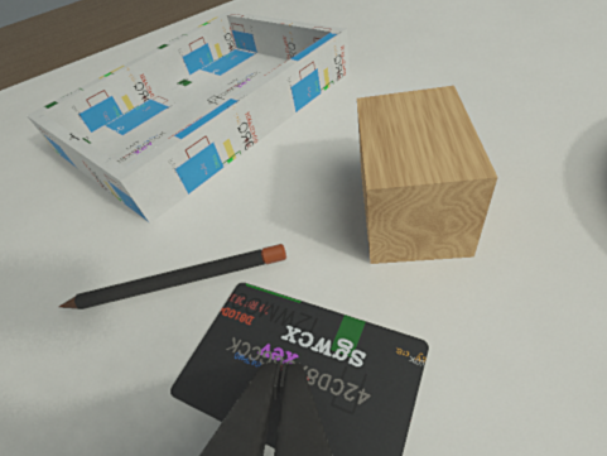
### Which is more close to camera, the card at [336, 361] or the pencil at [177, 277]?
the card

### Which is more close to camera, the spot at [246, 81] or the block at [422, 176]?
the block at [422, 176]

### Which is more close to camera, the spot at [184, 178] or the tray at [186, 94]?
the spot at [184, 178]

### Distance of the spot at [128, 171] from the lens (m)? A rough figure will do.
0.19 m

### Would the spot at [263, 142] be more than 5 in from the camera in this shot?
yes

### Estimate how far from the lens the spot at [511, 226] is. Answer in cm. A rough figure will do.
16 cm

